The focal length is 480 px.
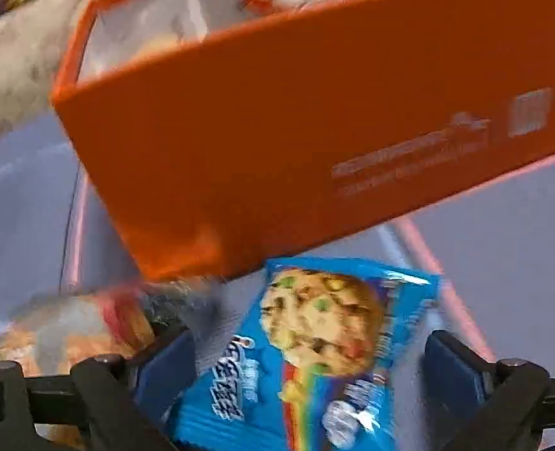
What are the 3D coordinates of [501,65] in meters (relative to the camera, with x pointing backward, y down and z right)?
(-0.169, -0.065, 0.089)

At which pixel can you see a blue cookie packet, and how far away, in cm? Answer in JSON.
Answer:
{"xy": [309, 362], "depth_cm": 13.7}

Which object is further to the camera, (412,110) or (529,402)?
(412,110)

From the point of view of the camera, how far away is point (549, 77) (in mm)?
180

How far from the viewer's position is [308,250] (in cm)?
20.4

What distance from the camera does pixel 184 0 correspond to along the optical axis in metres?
0.202

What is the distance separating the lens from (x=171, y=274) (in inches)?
7.57

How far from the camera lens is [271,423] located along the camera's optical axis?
0.130m

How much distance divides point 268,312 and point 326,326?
19 mm

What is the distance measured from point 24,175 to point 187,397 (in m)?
0.248

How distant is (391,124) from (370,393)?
0.099 m

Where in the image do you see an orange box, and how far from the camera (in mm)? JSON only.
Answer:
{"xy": [354, 126], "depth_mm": 171}

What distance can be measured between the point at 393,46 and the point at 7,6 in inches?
43.43

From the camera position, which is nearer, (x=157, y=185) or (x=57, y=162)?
(x=157, y=185)

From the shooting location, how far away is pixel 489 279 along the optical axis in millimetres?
173

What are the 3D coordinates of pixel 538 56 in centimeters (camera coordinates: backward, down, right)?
(-17.1, -7.2, 10.9)

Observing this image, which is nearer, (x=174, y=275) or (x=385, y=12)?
(x=385, y=12)

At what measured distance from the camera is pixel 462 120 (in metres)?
0.183

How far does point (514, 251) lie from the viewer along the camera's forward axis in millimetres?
179

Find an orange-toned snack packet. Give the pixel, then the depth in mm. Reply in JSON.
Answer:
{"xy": [80, 337], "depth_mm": 138}
